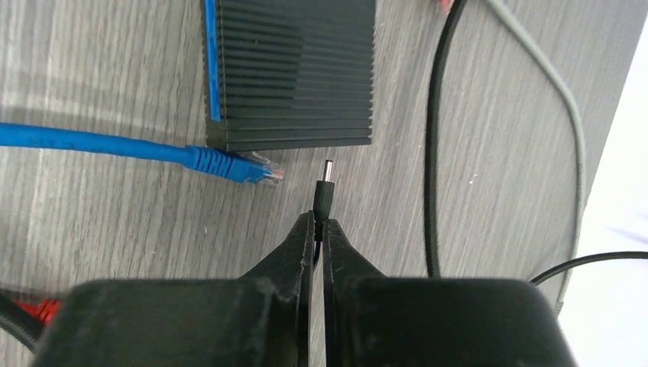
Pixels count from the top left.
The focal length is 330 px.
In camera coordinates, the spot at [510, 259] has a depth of 0.300 m.
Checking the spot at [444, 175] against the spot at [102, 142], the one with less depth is the spot at [102, 142].
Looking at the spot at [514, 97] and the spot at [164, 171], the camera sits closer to the spot at [164, 171].
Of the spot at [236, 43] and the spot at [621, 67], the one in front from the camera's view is the spot at [236, 43].
